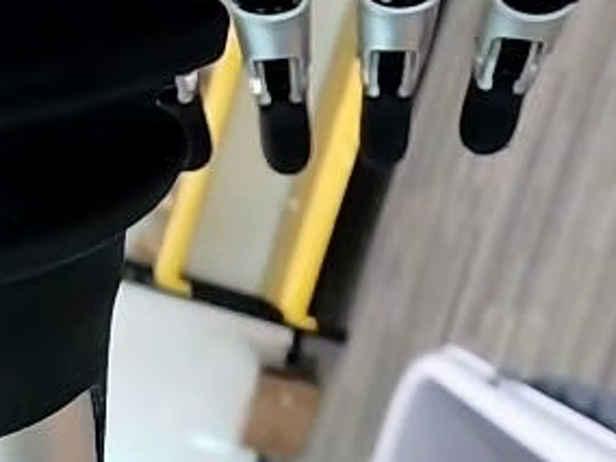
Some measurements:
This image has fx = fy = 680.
Q: camera to the spot at pixel 506,196 distance pls
A: Approx. 41.8 inches.
Q: What's the camera's distance to the spot at pixel 515,29?
A: Approx. 5.4 inches.
Q: Where along the depth axis is the spot at pixel 599,367, counting from the camera?
A: Approx. 30.1 inches.
Q: Which of these two is further from the camera: the spot at pixel 77,309, the spot at pixel 478,304?
A: The spot at pixel 478,304.
Q: Report the depth value at the spot at pixel 152,183.
A: Approx. 2.5 inches.
Q: What's the range from the camera to the spot at pixel 543,254?
A: Approx. 36.7 inches.
Q: Let me check the distance from the spot at pixel 515,29 to the spot at pixel 506,196.
A: Approx. 37.9 inches.
